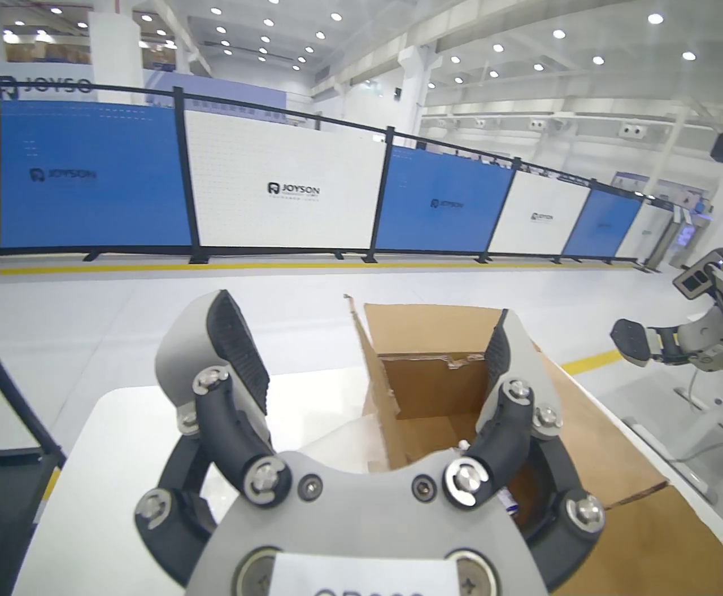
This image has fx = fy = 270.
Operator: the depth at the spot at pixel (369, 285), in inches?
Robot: It's roughly 89.9 inches from the lens.
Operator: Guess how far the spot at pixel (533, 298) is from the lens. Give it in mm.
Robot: Approximately 2657 millimetres.
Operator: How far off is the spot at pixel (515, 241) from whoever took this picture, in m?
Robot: 3.310 metres or so.
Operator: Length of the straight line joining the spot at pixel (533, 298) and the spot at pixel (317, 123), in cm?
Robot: My estimate is 252.4 centimetres.
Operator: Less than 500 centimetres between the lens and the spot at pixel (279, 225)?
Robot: yes
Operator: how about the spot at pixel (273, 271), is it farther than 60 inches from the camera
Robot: yes
